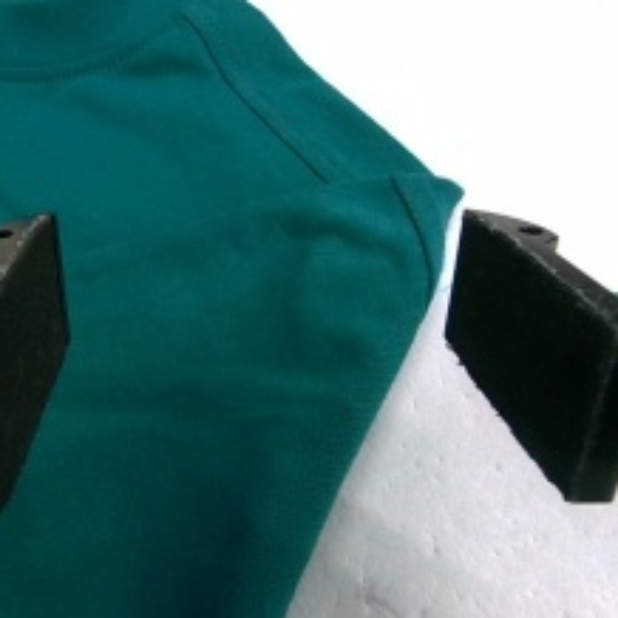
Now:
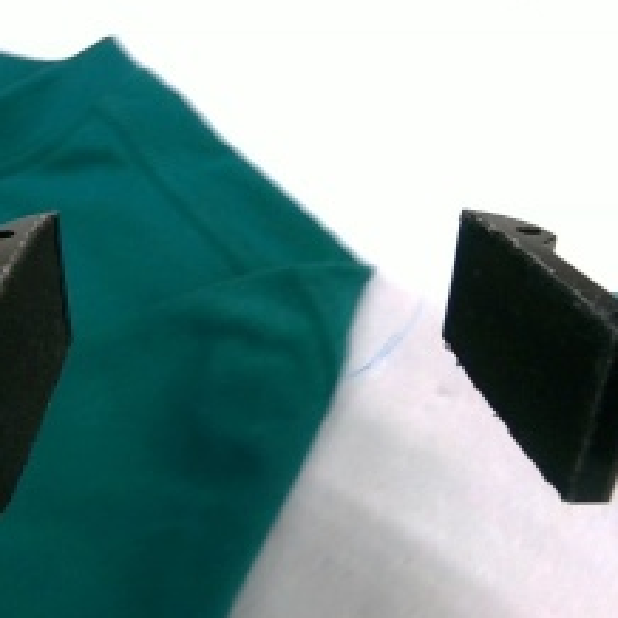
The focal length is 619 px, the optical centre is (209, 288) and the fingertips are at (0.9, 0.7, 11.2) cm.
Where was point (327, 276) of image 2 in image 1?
[425, 186]
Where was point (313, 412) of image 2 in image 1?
[414, 315]
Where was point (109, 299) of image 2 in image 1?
[192, 198]
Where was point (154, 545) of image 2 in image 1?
[252, 431]
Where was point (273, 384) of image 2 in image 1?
[375, 283]
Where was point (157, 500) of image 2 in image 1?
[254, 388]
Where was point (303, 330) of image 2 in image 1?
[401, 236]
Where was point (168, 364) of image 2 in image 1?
[261, 261]
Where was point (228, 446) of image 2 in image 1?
[329, 340]
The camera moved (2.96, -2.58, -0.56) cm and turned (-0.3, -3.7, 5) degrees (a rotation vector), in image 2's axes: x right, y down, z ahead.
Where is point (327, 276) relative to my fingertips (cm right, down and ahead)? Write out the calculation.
In image 1: (425, 186)
Lens distortion: small
Corrected for the turn = (425, 186) rotated by (0.3, 3.7, -5) degrees = (461, 159)
Shift in x = 461 - 327 = 134 px
Pixels from centre = 461 - 209 = 252 px
Depth = (focal length * move right - pixels from centre * move ahead) / shift = (619 * 2.96 - 252 * (-0.56)) / 134 = (1832.24 - (-141.12)) / 134 = 1973.36 / 134 = 14.7 cm
Right of the camera = (x - centre x) * depth / focal length = (327 - 209) * 14.7 / 619 = 2.8 cm
Down from the camera = (y - centre y) * depth / focal length = (276 - 288) * 14.7 / 619 = -0.3 cm
From the fingertips = (right, down, depth) - fingertips = (2.8, -0.3, 14.7) - (0.9, 0.7, 11.2) = (1.9, -1.0, 3.5) cm
Between the fingers? no
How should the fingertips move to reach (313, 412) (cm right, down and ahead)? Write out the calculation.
In image 1: (414, 315)
Lens distortion: small
Corrected for the turn = (414, 315) rotated by (0.3, 3.7, -5) degrees = (461, 292)
Shift in x = 461 - 313 = 148 px
Pixels from centre = 461 - 209 = 252 px
Depth = (focal length * move right - pixels from centre * move ahead) / shift = (619 * 2.96 - 252 * (-0.56)) / 148 = (1832.24 - (-141.12)) / 148 = 1973.36 / 148 = 13.3 cm
Right of the camera = (x - centre x) * depth / focal length = (313 - 209) * 13.3 / 619 = 2.2 cm
Down from the camera = (y - centre y) * depth / focal length = (412 - 288) * 13.3 / 619 = 2.7 cm
From the fingertips = (right, down, depth) - fingertips = (2.2, 2.7, 13.3) - (0.9, 0.7, 11.2) = (1.3, 2.0, 2.1) cm
Between the fingers? no
